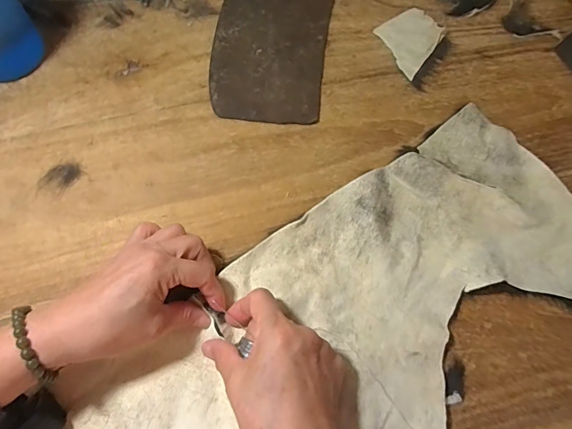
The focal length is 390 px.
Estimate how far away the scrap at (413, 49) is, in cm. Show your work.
Edge pixels: (374, 29), (412, 81)
Actual size ≈ 7.7 cm
Apparent size = √((412 − 374)² + (81 − 29)²) = 64 px
Depth = focal length × actual size ÷ apparent size = 390 × 7.7 ÷ 64 = 46.9 cm
